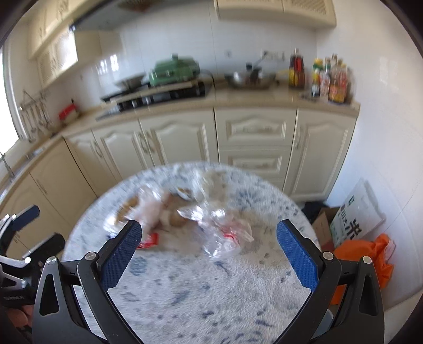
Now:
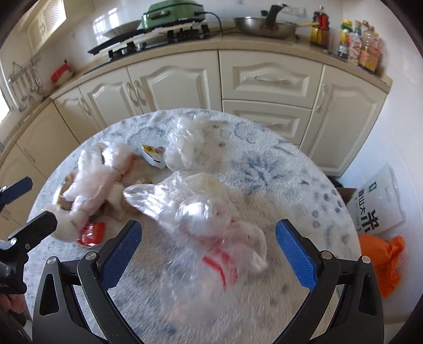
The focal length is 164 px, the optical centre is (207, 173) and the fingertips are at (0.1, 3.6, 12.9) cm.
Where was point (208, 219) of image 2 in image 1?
[225, 216]
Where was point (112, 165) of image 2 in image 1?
[160, 199]
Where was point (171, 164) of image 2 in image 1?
[197, 198]
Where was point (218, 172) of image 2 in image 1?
[223, 200]
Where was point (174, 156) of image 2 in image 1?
[198, 193]
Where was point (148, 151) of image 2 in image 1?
[181, 191]
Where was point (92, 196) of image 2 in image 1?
[152, 216]
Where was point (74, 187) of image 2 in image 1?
[138, 211]
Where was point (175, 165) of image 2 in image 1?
[199, 199]
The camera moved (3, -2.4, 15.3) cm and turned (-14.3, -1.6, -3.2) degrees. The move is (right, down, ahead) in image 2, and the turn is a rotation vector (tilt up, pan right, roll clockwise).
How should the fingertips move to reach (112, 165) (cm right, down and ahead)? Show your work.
Same point in image 1: (160, 199)
Lens distortion: too large to triangulate
Depth ~ 17.6 cm
Right of the camera ~ -11.7 cm
Down from the camera ~ -1.0 cm
Offset = (right, down, depth) - fingertips = (-11.7, -1.0, 17.6) - (0.1, 3.6, 12.9) = (-11.8, -4.6, 4.7) cm
Between the fingers? no
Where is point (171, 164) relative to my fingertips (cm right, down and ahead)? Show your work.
Same point in image 1: (197, 198)
Lens distortion: small
With the camera's turn undone = (197, 198) rotated by (14.3, 1.6, 3.2) degrees = (201, 156)
Shift in x = 201 - 171 = 30 px
Pixels from centre = 201 - 207 = -6 px
Depth = (focal length * move right - pixels from centre * move ahead) / shift = (164 * 3 - (-6) * 15.3) / 30 = (492 - (-91.8)) / 30 = 583.8 / 30 = 19.5 cm
Right of the camera = (x - centre x) * depth / focal length = (171 - 207) * 19.5 / 164 = -4.3 cm
Down from the camera = (y - centre y) * depth / focal length = (164 - 173) * 19.5 / 164 = -1.1 cm
Offset = (right, down, depth) - fingertips = (-4.3, -1.1, 19.5) - (0.1, 3.6, 12.9) = (-4.4, -4.7, 6.6) cm
Between the fingers? no
